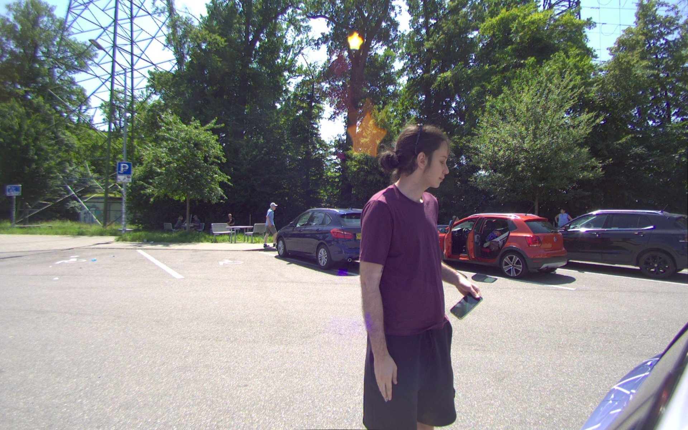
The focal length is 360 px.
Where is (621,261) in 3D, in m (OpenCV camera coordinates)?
(7.12, 1.22, 8.96)

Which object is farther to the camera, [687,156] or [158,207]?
[158,207]

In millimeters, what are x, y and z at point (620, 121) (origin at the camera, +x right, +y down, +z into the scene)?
(17517, -5377, 22178)

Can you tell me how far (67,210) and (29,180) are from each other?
23479 millimetres

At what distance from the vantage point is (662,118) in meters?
23.1

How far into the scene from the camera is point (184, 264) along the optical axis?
982 centimetres

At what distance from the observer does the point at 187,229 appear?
61.3 feet

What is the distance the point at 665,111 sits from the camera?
2409 cm

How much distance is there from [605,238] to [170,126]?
18.3 m

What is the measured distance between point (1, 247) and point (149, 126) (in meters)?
16.5

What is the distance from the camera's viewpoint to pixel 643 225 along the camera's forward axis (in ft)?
28.5

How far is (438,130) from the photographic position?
1612 mm

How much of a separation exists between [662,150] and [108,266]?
87.2 feet

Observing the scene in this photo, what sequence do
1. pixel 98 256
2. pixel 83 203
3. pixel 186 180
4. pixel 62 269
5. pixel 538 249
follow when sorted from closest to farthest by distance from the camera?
pixel 538 249 < pixel 62 269 < pixel 98 256 < pixel 186 180 < pixel 83 203

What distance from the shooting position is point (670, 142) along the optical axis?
762 inches

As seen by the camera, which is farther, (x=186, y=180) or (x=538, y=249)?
(x=186, y=180)

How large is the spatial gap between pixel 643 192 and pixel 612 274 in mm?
15917

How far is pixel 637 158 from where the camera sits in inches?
746

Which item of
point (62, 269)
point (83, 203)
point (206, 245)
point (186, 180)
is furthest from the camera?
point (83, 203)

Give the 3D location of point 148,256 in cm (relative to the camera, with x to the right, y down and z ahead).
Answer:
(-622, 141, 1160)

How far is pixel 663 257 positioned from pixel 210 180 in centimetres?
1820

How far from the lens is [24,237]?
1800 cm

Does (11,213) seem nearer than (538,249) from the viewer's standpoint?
No
